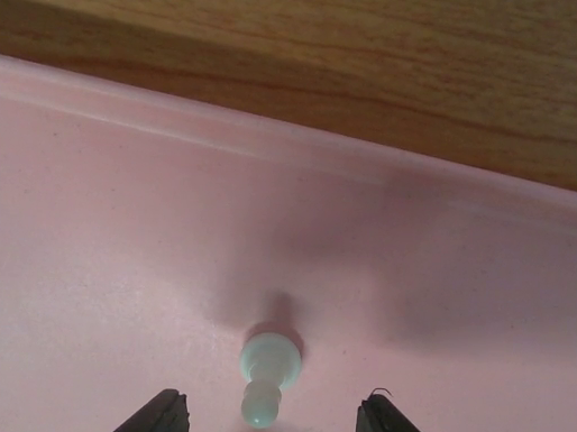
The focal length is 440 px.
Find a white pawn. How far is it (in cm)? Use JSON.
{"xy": [268, 355], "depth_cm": 11.0}
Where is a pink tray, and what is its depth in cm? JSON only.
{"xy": [107, 229], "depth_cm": 10.8}
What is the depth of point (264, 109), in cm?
9.5
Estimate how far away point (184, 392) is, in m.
0.124
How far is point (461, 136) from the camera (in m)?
0.091
